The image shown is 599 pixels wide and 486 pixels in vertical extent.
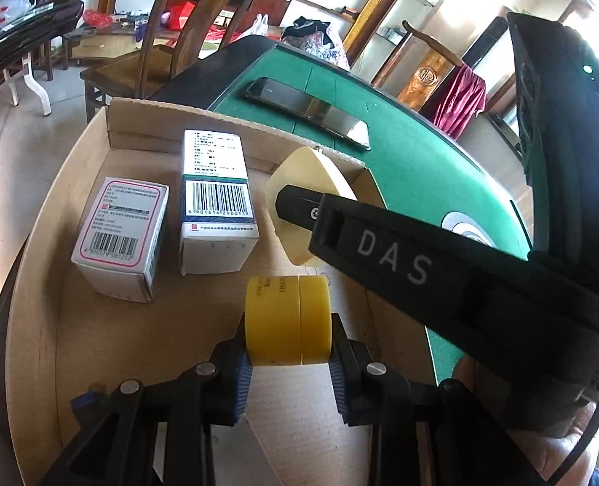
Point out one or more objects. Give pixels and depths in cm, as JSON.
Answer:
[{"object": "pink-edged box", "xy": [123, 241], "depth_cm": 8.3}, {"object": "cardboard tray", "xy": [192, 112], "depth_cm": 13.5}, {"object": "yellow tape roll", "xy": [289, 321], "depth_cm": 9.1}, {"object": "taller barcode box", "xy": [217, 201], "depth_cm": 11.2}]

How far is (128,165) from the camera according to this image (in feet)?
0.447

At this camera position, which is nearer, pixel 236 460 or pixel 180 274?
pixel 236 460

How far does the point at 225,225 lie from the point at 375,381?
0.084 m

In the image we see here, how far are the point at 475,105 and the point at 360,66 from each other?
1119 mm

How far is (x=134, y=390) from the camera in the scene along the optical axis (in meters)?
0.058

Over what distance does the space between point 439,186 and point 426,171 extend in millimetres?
30

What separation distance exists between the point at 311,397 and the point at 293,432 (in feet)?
0.073

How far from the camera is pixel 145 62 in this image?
0.470 m

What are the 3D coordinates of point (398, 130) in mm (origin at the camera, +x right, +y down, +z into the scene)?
(171, -194, 393)

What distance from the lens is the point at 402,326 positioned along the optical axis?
5.82 inches

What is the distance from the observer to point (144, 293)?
9.7 cm

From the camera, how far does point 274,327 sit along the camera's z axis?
3.53 inches

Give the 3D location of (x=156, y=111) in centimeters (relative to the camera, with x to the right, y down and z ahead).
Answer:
(-8.6, -8.1, 12.6)

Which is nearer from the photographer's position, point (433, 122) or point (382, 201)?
point (382, 201)

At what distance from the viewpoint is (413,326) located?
0.143 m

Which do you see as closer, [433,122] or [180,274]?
[180,274]

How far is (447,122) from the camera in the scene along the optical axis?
97.8 cm
